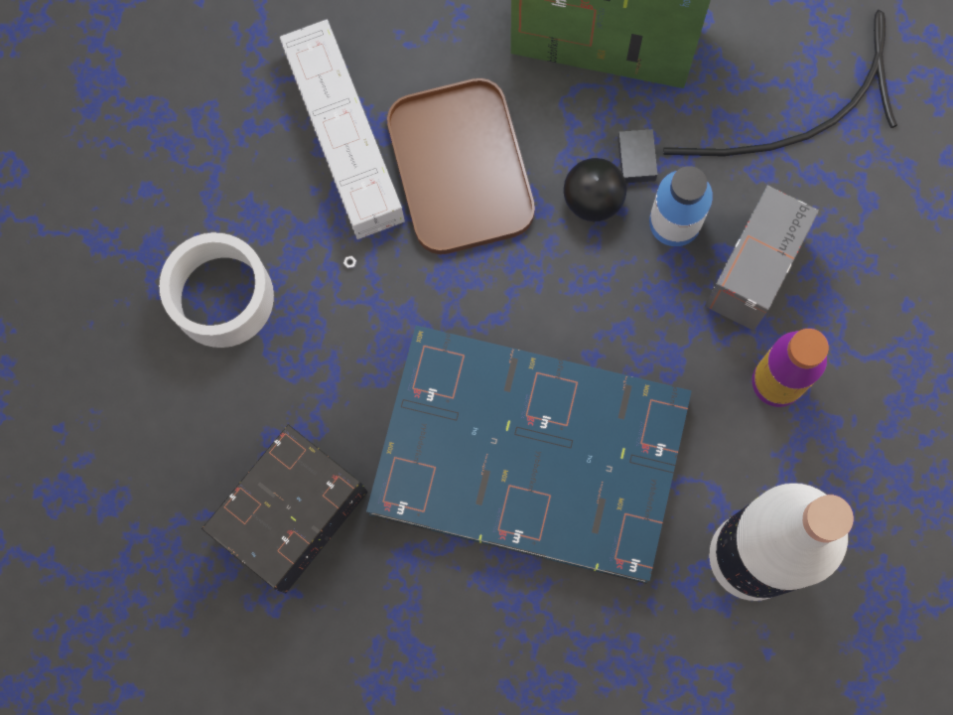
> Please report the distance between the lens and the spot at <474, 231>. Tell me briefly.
Depth: 1.30 m.
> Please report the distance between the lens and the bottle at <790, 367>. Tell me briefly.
Maybe 1.16 m.
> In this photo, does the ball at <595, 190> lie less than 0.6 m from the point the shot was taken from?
no
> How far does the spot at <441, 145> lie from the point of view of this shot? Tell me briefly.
1.32 m from the camera.
